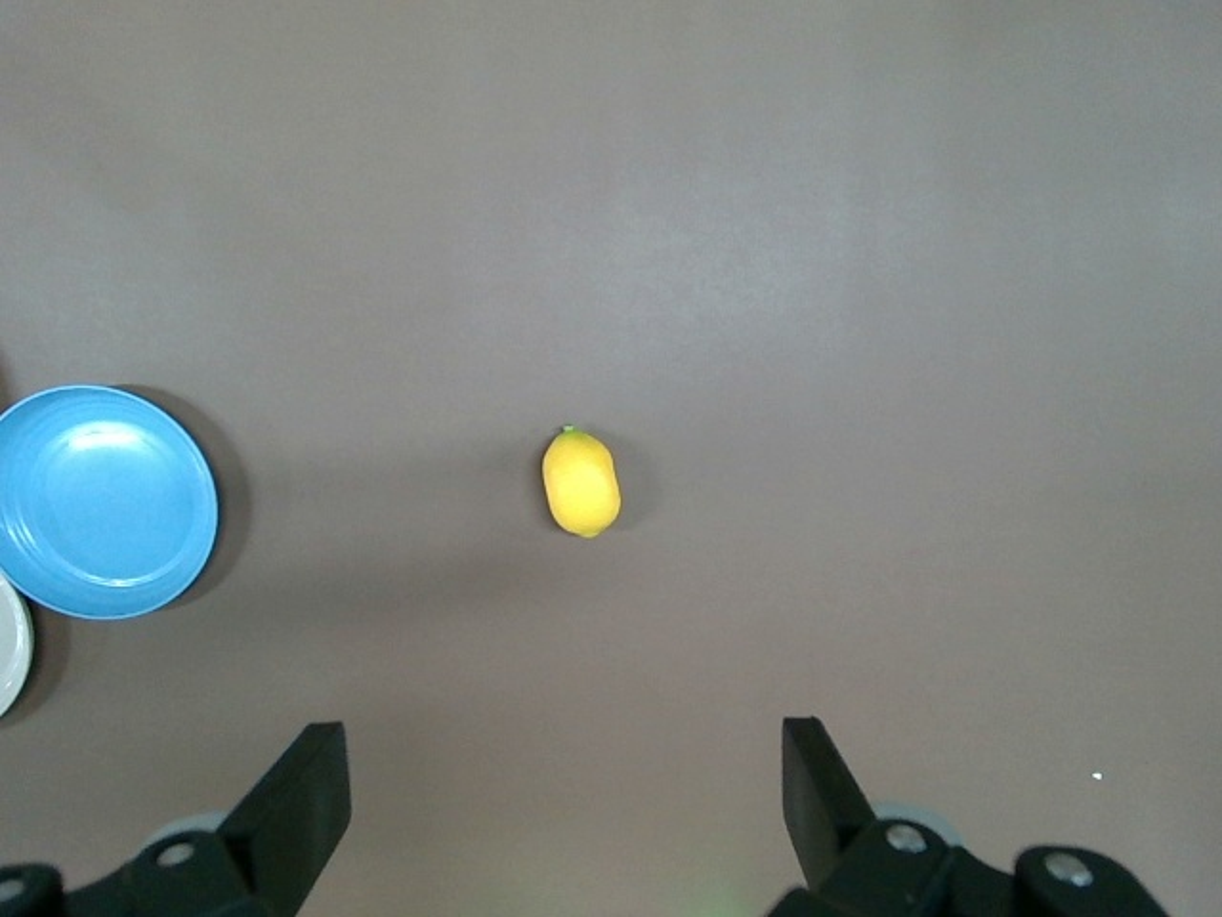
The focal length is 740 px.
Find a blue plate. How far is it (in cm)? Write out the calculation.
Pixel: (107, 491)
Edges: (108, 388), (108, 618)
Span in pixels = 618 - 388 = 230 px
Actual span ≈ 19.7 cm
Depth = focal length × actual span / span in pixels = 740 × 19.7 / 230 = 63.4 cm
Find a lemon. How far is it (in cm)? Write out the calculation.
Pixel: (579, 469)
Edges: (568, 426), (592, 536)
Span in pixels = √((592 - 568)² + (536 - 426)²) = 113 px
Actual span ≈ 9.2 cm
Depth = focal length × actual span / span in pixels = 740 × 9.2 / 113 = 60.2 cm
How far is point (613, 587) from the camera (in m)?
0.663
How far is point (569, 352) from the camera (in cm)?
63.0
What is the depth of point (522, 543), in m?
0.654
